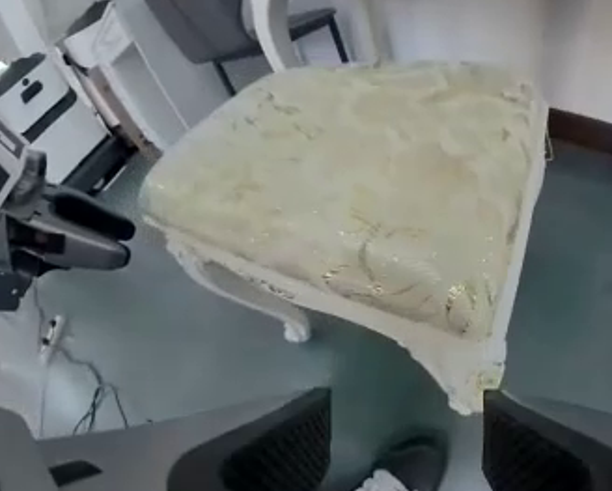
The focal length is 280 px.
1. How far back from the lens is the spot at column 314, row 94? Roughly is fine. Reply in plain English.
From the lens, the spot at column 314, row 94 is about 0.26 m away.
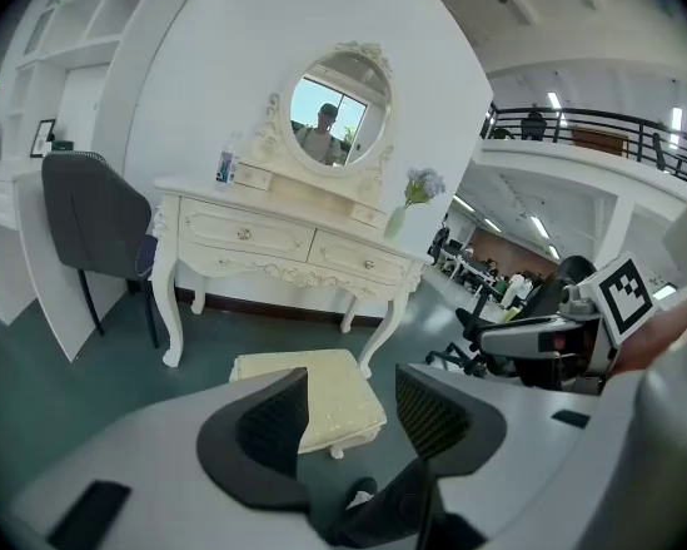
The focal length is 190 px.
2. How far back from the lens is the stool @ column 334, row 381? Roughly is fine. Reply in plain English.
From the lens, the stool @ column 334, row 381 is about 0.46 m away.
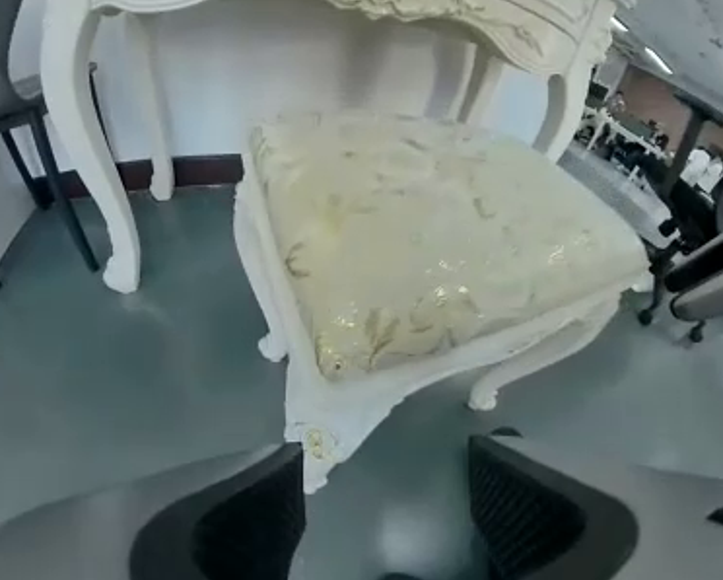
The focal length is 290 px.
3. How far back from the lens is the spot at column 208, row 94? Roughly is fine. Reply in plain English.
From the lens, the spot at column 208, row 94 is about 0.67 m away.
